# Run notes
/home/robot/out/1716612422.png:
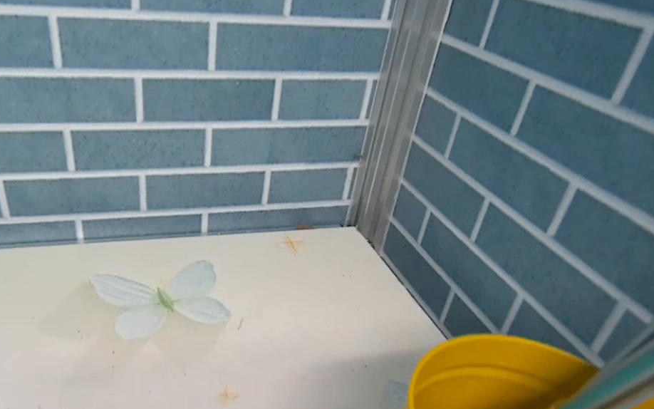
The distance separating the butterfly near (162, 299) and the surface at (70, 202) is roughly 14 centimeters.
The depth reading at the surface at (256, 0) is 43 centimeters.
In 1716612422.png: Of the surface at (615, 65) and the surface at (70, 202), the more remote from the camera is the surface at (70, 202).
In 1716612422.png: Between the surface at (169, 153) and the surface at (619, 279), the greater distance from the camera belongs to the surface at (169, 153).
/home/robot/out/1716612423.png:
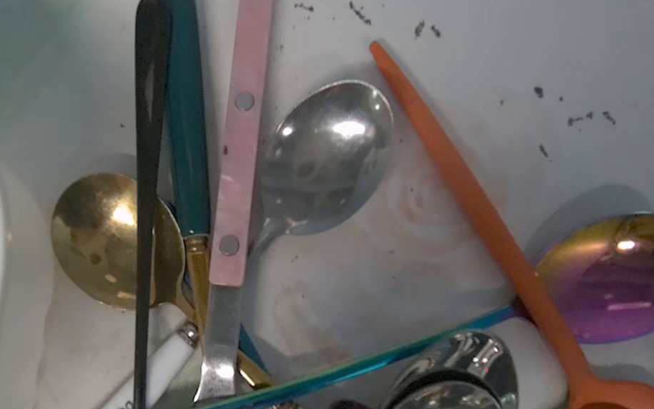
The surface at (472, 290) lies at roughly 19 centimeters from the camera.
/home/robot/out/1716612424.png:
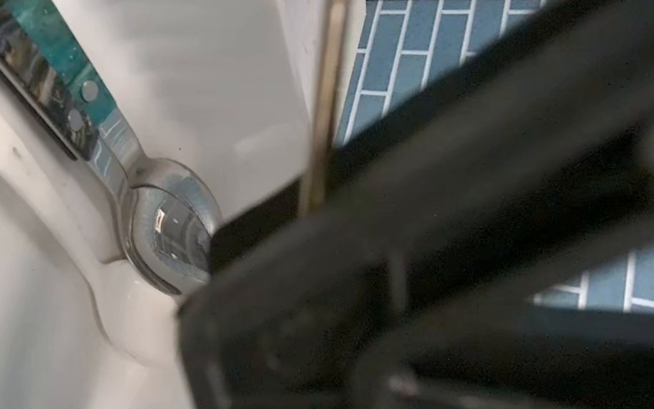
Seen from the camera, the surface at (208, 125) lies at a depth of 21 centimeters.
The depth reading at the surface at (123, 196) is 18 centimeters.
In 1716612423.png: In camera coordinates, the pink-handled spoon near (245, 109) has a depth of 17 centimeters.
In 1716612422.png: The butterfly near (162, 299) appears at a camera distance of 37 centimeters.
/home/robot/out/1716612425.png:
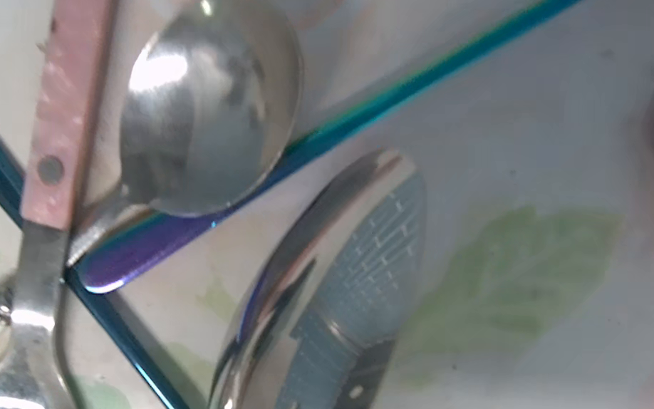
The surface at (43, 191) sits 11 centimeters from the camera.
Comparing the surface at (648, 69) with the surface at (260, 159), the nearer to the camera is the surface at (260, 159).
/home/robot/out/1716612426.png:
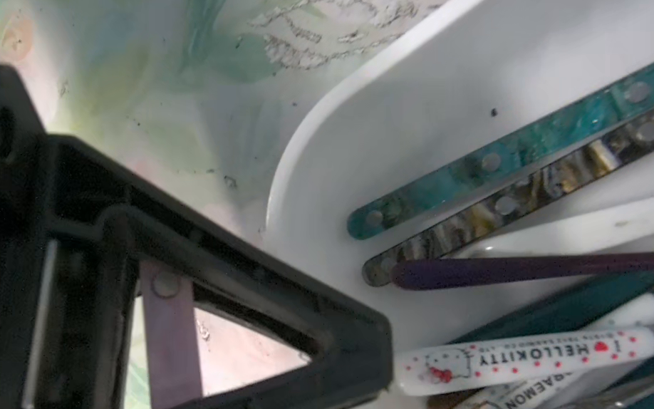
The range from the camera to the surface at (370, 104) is 17 centimeters.
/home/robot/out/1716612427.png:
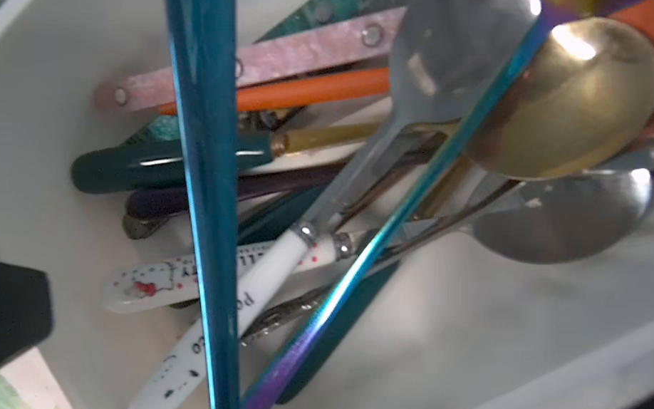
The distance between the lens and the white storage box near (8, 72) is 14 centimeters.
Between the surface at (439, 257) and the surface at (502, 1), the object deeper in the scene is the surface at (439, 257).
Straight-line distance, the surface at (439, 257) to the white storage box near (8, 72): 16 centimeters.
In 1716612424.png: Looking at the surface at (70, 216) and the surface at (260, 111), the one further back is the surface at (260, 111).
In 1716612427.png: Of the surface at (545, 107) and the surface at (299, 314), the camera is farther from the surface at (299, 314).
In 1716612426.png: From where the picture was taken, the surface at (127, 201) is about 9 centimeters away.
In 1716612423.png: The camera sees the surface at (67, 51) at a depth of 17 centimeters.
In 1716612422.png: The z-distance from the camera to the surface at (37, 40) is 37 centimeters.
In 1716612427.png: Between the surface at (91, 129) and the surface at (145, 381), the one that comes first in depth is the surface at (145, 381).
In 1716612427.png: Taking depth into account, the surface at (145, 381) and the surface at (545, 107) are 14 centimeters apart.
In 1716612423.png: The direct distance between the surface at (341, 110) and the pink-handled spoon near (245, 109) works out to 3 centimeters.
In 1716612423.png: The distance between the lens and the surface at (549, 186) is 20 centimeters.
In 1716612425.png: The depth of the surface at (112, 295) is 12 centimeters.
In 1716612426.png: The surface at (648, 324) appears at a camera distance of 18 centimeters.
